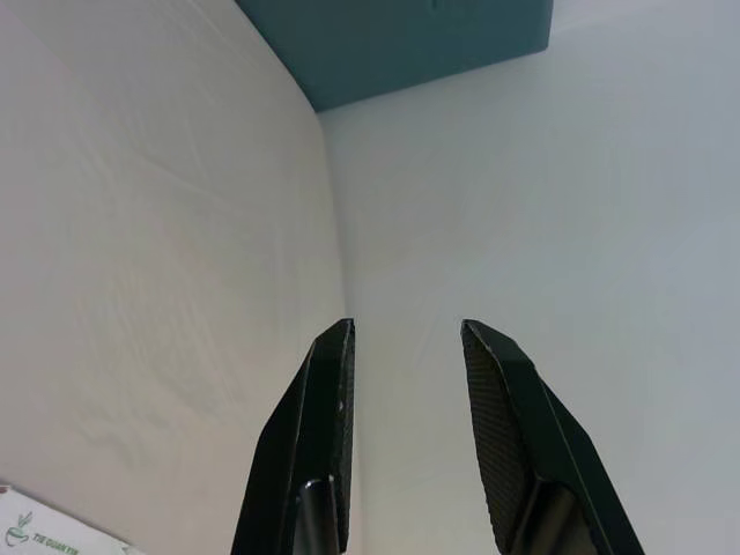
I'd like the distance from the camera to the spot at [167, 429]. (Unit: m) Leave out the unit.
0.419

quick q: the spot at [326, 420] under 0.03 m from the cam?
No

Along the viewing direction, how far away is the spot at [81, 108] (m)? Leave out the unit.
0.385

